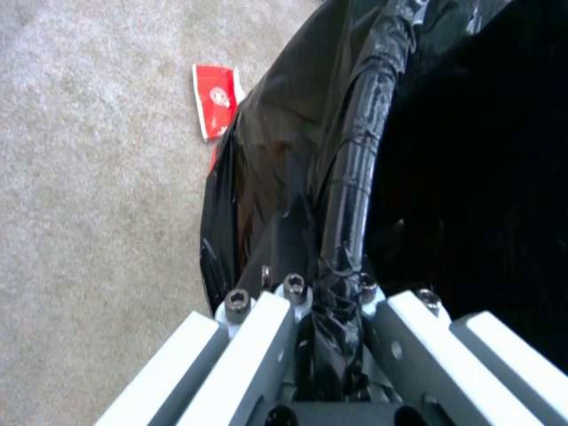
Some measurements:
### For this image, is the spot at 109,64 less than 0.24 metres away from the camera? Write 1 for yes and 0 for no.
0

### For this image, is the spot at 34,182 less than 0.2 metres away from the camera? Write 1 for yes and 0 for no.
0

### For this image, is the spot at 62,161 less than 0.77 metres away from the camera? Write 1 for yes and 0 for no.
1

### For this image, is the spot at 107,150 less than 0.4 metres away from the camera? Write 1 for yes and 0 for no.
0

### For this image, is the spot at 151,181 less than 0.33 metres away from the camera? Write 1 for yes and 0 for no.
0

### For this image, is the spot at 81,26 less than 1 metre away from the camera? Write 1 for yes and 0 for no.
1

